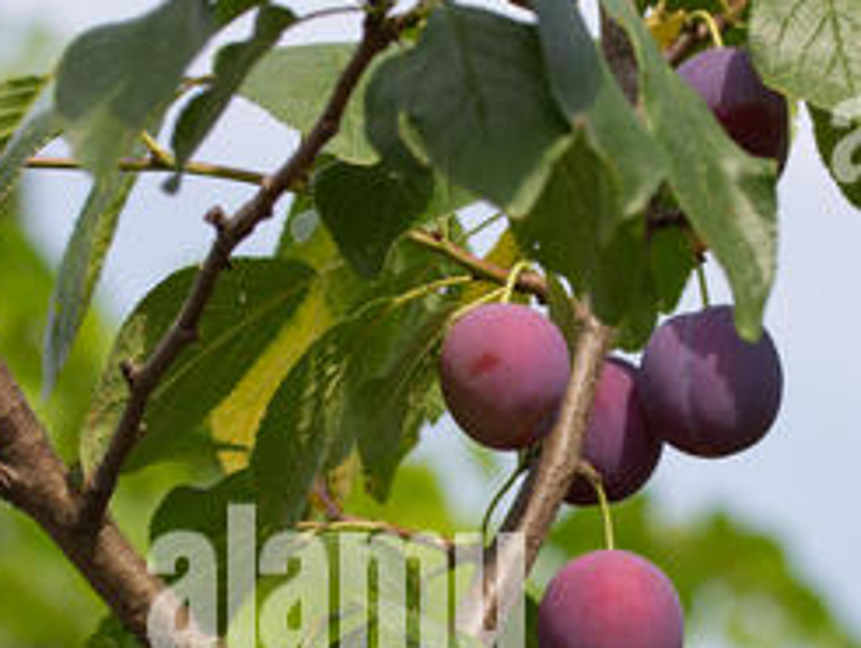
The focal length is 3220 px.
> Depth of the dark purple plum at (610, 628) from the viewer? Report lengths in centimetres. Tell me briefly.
Somewhere near 82.6 cm.
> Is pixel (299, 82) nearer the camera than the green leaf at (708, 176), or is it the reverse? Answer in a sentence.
The green leaf at (708, 176) is closer to the camera.
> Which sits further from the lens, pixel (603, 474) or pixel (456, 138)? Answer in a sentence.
Pixel (603, 474) lies farther out.
